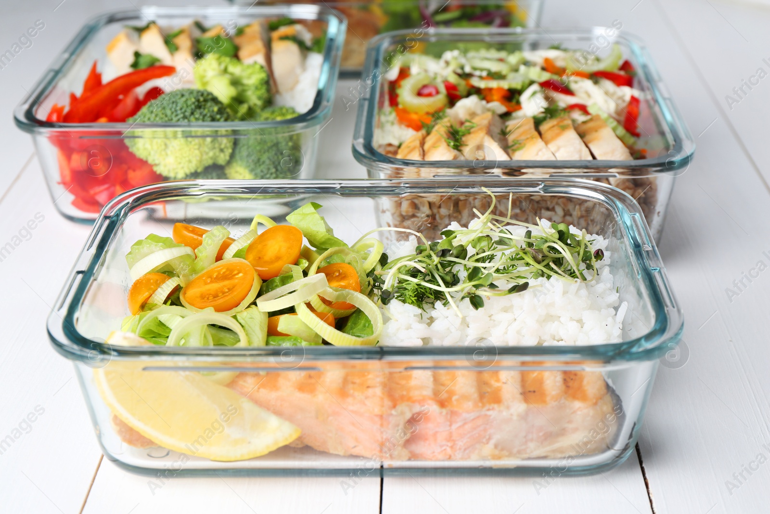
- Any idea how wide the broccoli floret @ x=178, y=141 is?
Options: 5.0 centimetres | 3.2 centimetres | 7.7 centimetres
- 5.0 centimetres
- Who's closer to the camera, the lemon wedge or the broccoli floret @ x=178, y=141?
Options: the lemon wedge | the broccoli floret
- the lemon wedge
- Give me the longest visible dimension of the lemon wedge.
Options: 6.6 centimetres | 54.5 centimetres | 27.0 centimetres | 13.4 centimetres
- 6.6 centimetres
